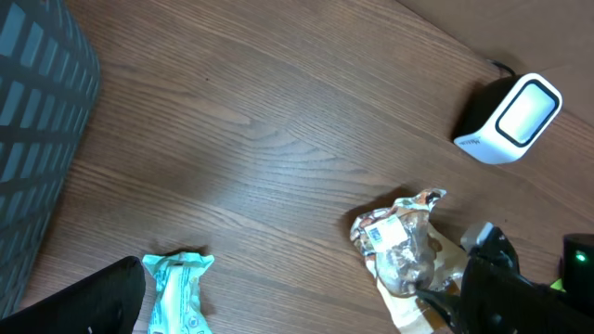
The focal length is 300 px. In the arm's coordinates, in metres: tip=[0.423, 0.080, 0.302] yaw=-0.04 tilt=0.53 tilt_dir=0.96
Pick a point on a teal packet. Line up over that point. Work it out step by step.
Teal packet: pixel (176, 270)
Where the gripper would land: (225, 189)
Gap right in the image ≈ -0.057 m
Gap up in the image ≈ -0.087 m
Image right, in the arm's axes = (cos(yaw), sin(yaw)) = (cos(-0.04), sin(-0.04)) = (0.999, -0.040)
Image up, in the arm's axes = (-sin(yaw), cos(yaw)) = (0.040, 0.999)
Move = gap right × image right + gap up × image up = -0.057 × (0.999, -0.040) + (-0.087) × (0.040, 0.999) = (-0.060, -0.085) m
New position = tip + move = (0.423, 0.080) + (-0.060, -0.085) = (0.363, -0.005) m
Distance to move = √((-0.060)² + (-0.085)²) = 0.104 m
Already lined up (within 0.02 m)? 0.104 ≥ 0.02, so no
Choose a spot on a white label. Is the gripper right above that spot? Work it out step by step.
White label: pixel (386, 233)
Where the gripper would land: (225, 189)
Gap right in the image ≈ 0.219 m
Gap up in the image ≈ -0.061 m
Image right, in the arm's axes = (cos(yaw), sin(yaw)) = (cos(-0.04), sin(-0.04)) = (0.999, -0.040)
Image up, in the arm's axes = (-sin(yaw), cos(yaw)) = (0.040, 0.999)
Move = gap right × image right + gap up × image up = 0.219 × (0.999, -0.040) + (-0.061) × (0.040, 0.999) = (0.216, -0.070) m
New position = tip + move = (0.423, 0.080) + (0.216, -0.070) = (0.639, 0.010) m
Distance to move = √(0.216² + (-0.070)²) = 0.227 m
Lined up (within 0.02 m)? 0.227 ≥ 0.02, so no
